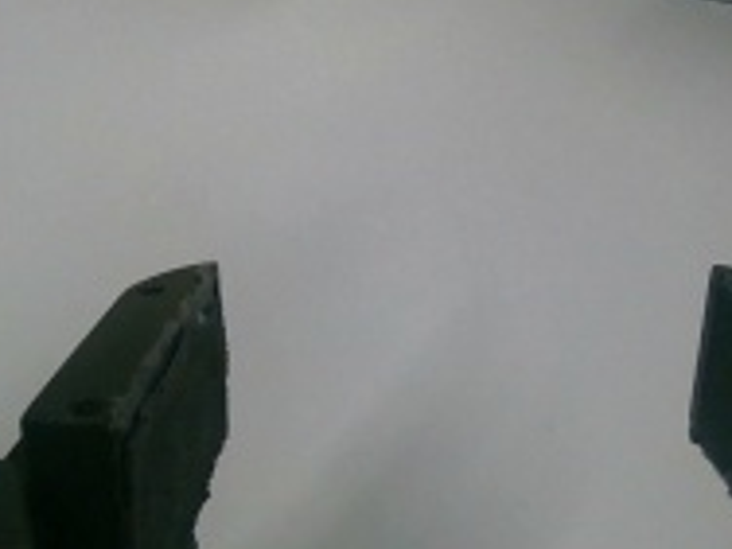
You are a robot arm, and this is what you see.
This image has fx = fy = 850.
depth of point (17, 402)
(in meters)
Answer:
0.173 m
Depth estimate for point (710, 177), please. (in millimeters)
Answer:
254 mm
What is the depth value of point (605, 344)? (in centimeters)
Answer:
20.9 cm
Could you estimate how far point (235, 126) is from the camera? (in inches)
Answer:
9.1 in
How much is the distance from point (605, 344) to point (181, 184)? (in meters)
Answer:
0.114 m
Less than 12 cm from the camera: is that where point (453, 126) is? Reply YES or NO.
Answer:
NO
